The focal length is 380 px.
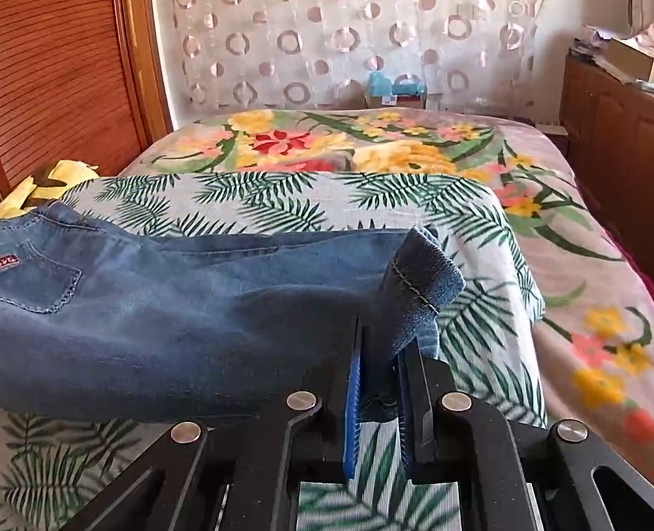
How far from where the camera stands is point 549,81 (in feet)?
5.66

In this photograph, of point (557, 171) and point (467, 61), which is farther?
point (467, 61)

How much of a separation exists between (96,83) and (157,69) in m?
1.10

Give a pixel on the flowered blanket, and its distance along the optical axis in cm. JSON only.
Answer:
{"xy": [593, 336], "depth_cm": 50.3}

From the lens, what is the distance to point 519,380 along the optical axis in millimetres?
225

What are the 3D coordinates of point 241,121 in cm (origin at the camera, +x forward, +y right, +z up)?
(145.0, -35.0, 56.5)

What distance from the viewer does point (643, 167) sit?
1.08 metres

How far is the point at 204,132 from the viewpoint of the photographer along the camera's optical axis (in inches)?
53.99

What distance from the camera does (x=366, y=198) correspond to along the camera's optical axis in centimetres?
42.8

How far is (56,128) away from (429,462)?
134.7cm

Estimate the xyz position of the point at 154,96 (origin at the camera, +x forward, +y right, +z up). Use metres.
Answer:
(2.046, -1.083, 1.002)

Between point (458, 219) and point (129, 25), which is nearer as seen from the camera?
point (458, 219)

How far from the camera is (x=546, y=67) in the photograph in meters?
1.68

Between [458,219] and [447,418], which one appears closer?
[447,418]

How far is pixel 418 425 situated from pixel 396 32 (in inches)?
86.99

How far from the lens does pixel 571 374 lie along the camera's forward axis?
1.506ft

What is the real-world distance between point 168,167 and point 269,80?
129.6 centimetres

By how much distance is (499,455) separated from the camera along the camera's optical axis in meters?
0.06

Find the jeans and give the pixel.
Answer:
(124, 312)
